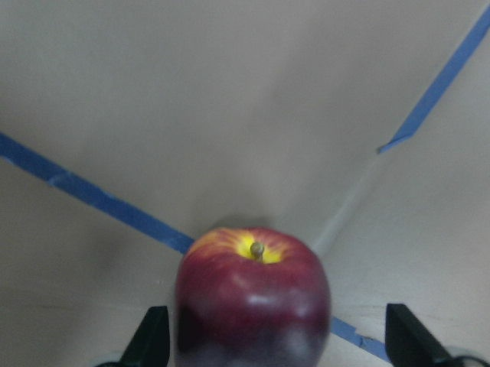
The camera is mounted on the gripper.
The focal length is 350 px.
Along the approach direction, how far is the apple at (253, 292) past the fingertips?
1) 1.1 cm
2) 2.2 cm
1)
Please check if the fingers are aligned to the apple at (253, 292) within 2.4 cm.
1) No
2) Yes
2)
